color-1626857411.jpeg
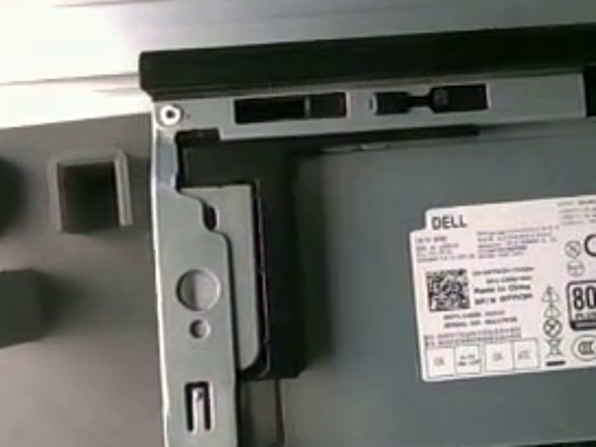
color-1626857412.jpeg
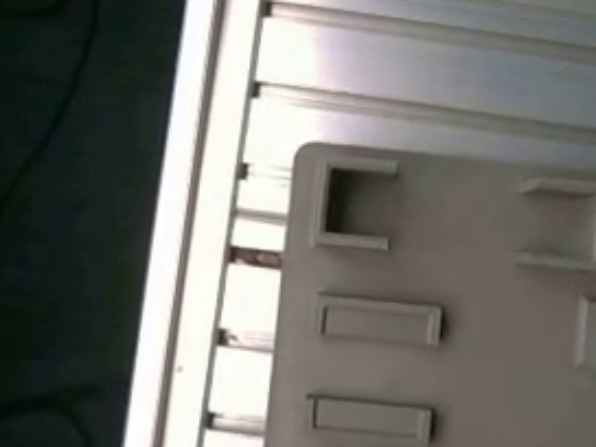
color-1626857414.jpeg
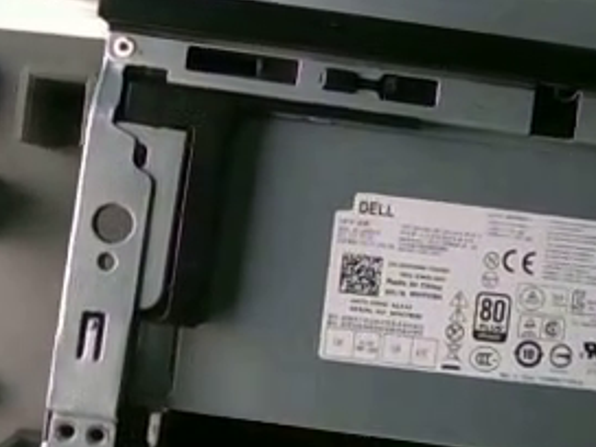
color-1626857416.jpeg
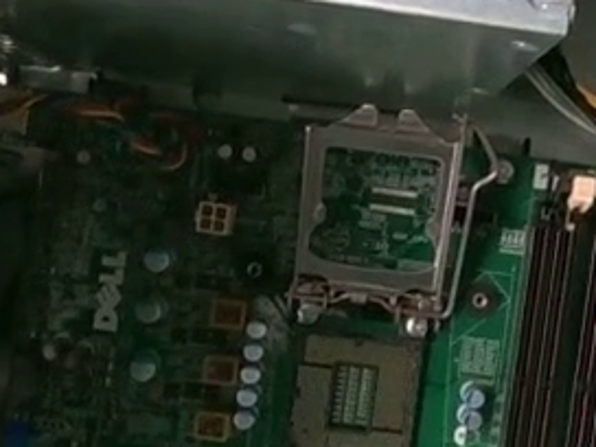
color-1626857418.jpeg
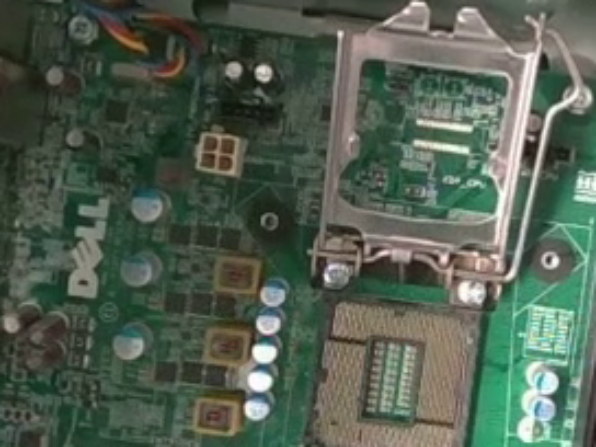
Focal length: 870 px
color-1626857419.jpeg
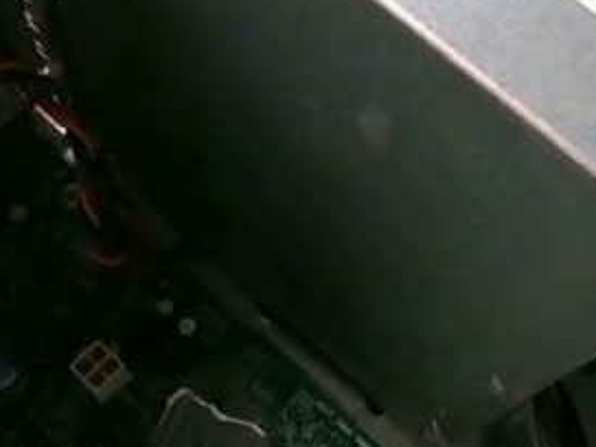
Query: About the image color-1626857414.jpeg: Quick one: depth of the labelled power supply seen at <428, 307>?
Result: 217 millimeters
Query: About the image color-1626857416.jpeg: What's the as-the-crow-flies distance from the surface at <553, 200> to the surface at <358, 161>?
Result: 65 millimeters
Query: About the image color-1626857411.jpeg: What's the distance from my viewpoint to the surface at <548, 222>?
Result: 211 millimeters
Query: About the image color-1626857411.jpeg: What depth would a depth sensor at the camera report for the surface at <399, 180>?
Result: 214 millimeters
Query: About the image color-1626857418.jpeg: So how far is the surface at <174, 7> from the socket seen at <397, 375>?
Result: 116 millimeters
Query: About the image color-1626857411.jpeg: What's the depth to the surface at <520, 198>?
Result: 212 millimeters
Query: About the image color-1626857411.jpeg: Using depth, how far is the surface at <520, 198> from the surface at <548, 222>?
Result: 9 millimeters
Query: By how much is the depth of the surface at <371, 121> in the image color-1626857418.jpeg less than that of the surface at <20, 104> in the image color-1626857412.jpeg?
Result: 1057 millimeters
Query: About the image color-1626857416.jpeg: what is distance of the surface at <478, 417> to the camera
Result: 275 millimeters
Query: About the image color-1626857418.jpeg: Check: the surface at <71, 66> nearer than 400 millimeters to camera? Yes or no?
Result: yes
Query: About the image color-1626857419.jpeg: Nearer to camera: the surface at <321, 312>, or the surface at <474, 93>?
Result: the surface at <474, 93>
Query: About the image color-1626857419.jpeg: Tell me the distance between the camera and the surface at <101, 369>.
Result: 216 millimeters
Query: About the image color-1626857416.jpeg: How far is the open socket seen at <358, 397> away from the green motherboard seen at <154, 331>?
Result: 70 millimeters
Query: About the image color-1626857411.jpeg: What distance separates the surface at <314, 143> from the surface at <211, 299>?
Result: 45 millimeters
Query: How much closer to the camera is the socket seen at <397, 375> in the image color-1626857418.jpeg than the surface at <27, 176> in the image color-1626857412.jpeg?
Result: 1054 millimeters
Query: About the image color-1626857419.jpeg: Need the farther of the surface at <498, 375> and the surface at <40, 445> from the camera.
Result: the surface at <40, 445>
